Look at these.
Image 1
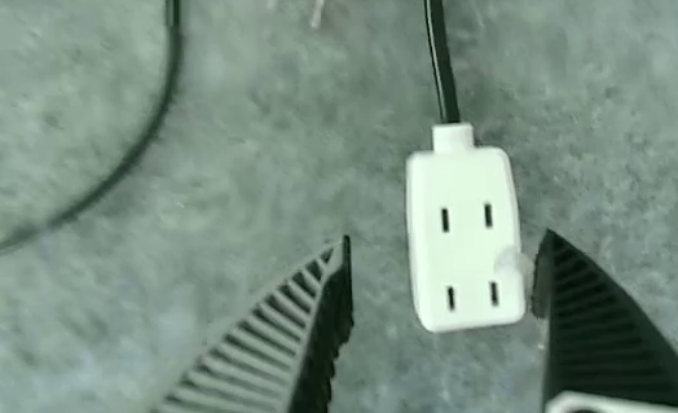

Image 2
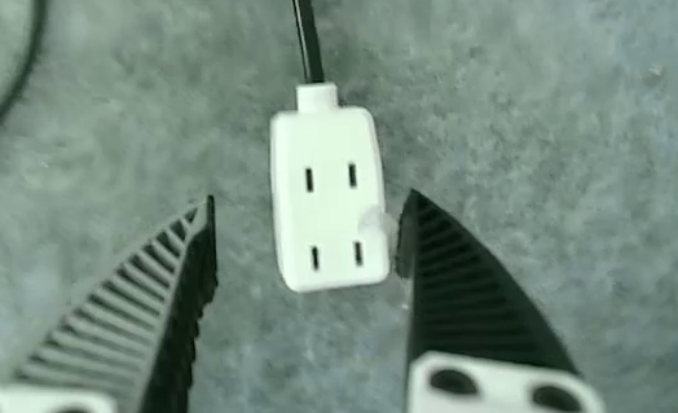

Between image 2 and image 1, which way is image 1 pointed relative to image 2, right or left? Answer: left
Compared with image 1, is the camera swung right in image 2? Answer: yes
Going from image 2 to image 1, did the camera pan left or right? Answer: left
